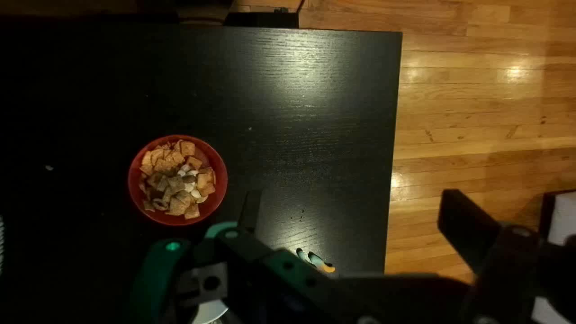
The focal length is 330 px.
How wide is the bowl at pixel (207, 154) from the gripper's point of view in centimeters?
Approximately 12.5 cm.
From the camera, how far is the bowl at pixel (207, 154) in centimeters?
Approximately 45.7 cm.
